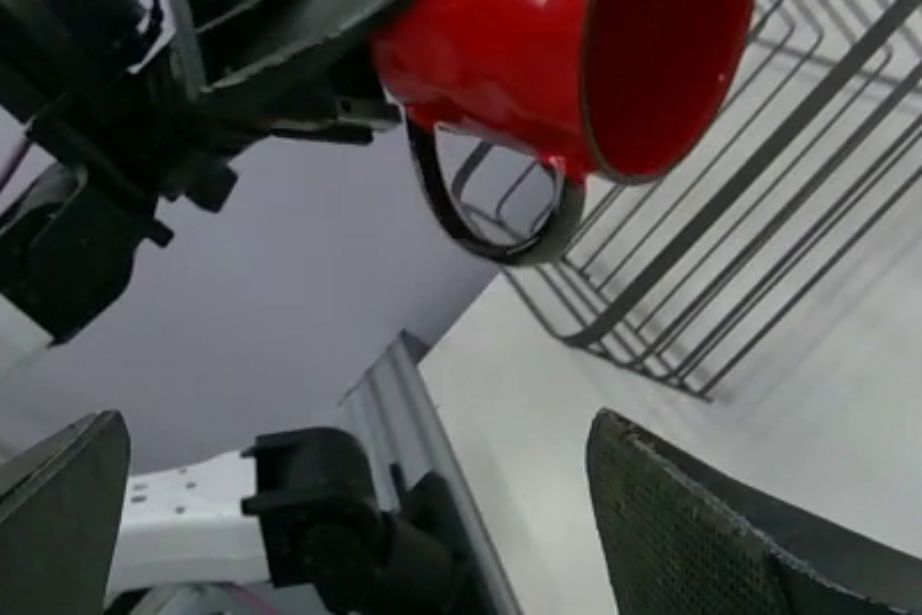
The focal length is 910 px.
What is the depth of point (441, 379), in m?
0.736
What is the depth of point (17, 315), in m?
0.407
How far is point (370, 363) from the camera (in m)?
0.833
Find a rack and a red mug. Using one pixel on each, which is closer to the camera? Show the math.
Rack: at (792, 196), depth ≈ 52.4 cm
Red mug: at (574, 35), depth ≈ 21.6 cm
Comparison: 21.6 < 52.4
Closer to the camera: red mug
